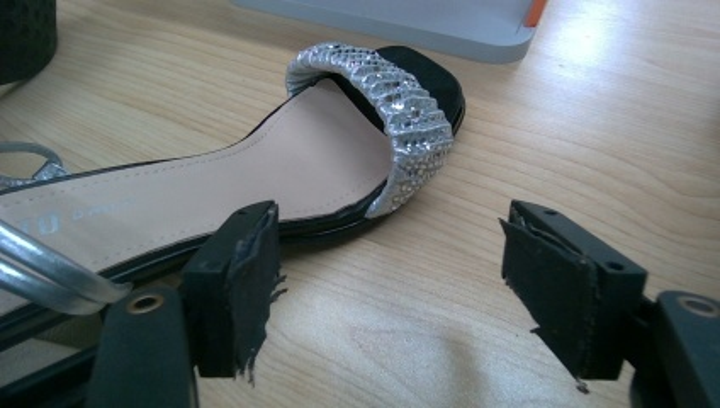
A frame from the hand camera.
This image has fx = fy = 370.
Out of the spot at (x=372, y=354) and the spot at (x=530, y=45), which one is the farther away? spot at (x=530, y=45)
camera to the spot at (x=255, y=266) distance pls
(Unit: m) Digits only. 0.078
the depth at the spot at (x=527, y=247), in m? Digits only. 0.088
